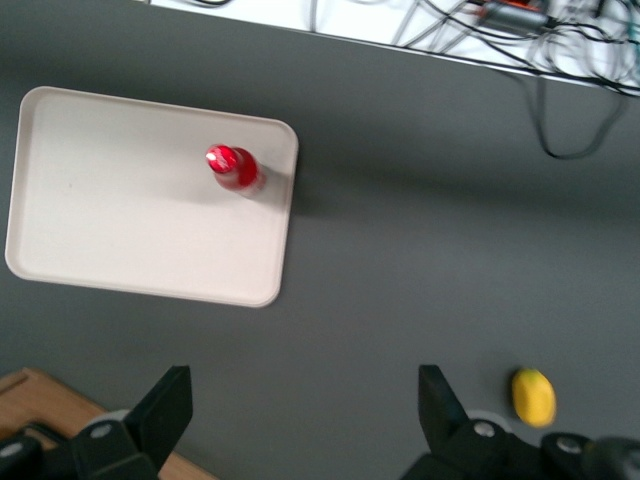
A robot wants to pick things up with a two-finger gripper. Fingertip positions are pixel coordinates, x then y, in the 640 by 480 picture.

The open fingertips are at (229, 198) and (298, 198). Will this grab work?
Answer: No

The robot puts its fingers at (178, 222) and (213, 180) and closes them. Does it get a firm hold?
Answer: No

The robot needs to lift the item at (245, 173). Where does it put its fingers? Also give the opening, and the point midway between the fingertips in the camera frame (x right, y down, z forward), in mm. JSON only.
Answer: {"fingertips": [[211, 188], [249, 148]], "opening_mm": 57, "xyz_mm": [-99, -75, 404]}

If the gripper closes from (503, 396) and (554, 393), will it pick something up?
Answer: Yes

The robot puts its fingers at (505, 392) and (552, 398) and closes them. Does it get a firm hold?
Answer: Yes

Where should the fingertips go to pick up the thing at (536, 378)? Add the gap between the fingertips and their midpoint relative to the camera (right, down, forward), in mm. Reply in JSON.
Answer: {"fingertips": [[506, 402], [549, 377]], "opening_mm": 77, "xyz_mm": [306, 226, 576]}

